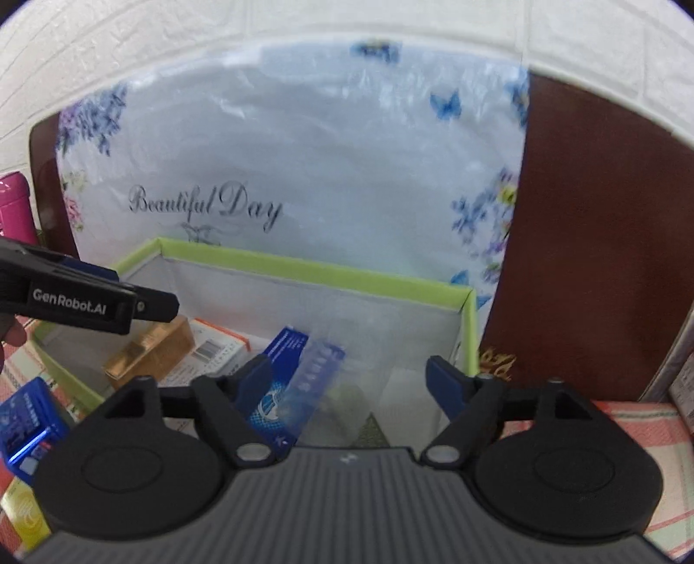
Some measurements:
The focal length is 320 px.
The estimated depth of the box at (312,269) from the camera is twenty-three centimetres.
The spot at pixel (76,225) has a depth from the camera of thirty centimetres.
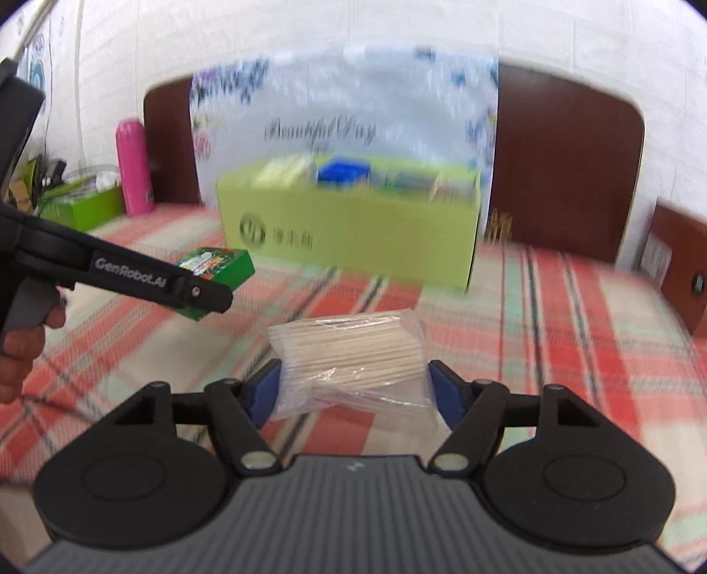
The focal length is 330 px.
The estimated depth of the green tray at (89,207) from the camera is forty-seven centimetres.
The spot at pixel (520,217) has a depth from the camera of thirty-nine centimetres.
